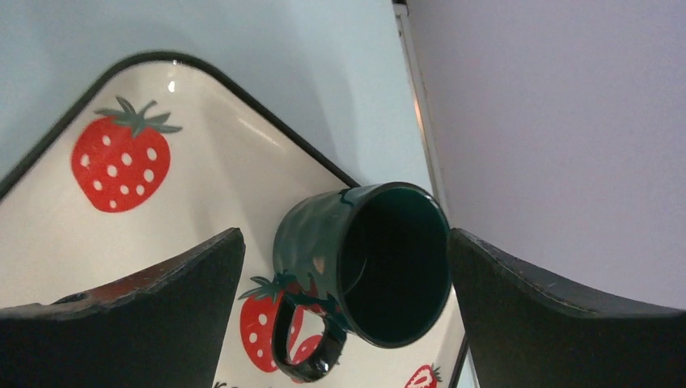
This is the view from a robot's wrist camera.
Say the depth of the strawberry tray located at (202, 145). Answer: Approximately 214 millimetres.
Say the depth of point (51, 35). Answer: Approximately 177 millimetres.
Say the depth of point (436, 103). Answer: Approximately 389 millimetres.
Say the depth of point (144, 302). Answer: Approximately 78 millimetres.
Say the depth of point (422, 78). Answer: Approximately 387 millimetres.
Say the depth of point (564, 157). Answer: Approximately 305 millimetres.
